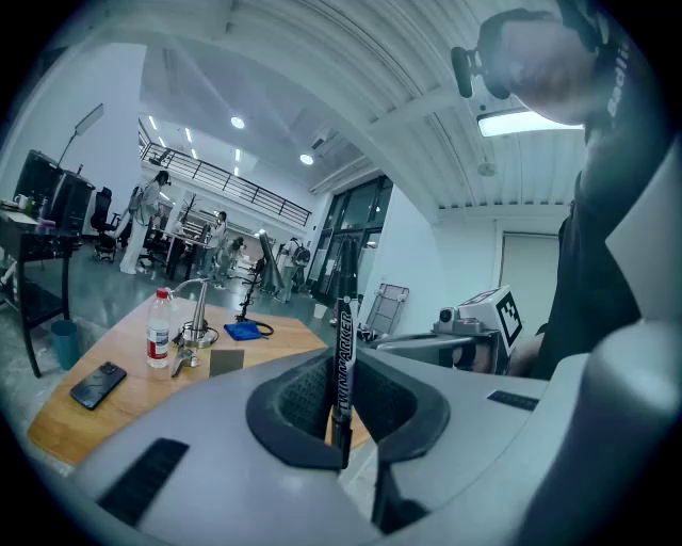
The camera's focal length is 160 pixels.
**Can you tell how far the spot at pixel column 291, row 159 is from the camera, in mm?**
4916 millimeters.

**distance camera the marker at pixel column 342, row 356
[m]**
0.088 meters.

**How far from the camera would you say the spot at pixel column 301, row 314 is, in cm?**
329.5 centimeters.

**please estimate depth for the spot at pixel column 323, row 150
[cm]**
435.9 centimeters.

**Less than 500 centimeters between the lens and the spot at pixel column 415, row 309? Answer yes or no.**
Yes.

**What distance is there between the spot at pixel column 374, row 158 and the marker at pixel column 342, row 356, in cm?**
209.4 centimeters.

